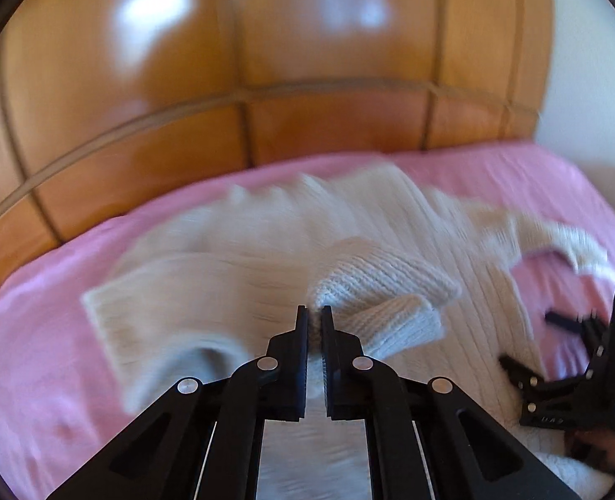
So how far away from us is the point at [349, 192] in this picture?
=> 285 mm
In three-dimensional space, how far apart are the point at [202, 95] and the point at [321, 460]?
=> 413 mm
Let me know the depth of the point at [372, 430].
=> 53 mm
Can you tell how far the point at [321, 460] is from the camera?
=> 117 mm
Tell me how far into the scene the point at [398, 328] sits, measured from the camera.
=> 115 mm
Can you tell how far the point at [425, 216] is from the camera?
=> 256 mm
